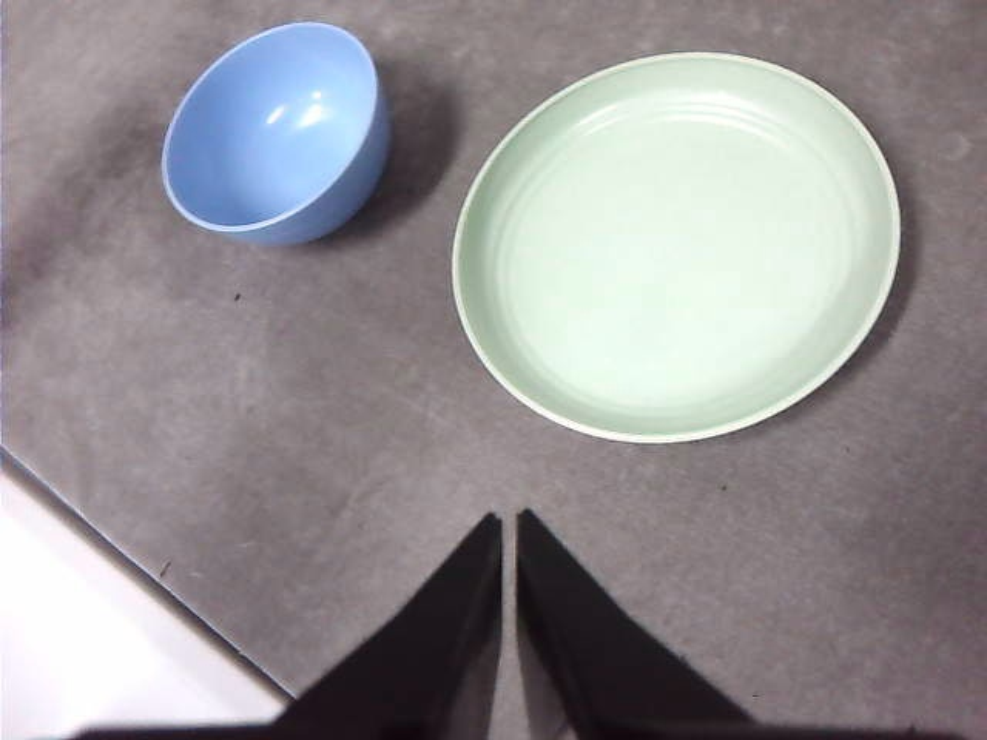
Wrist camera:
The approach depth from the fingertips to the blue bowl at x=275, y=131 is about 35cm.
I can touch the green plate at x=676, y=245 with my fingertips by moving 8cm right, 0cm up and 23cm forward.
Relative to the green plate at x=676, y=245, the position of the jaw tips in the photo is lower.
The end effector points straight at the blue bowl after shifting 14cm left and 5cm up.
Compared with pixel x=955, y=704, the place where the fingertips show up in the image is higher.
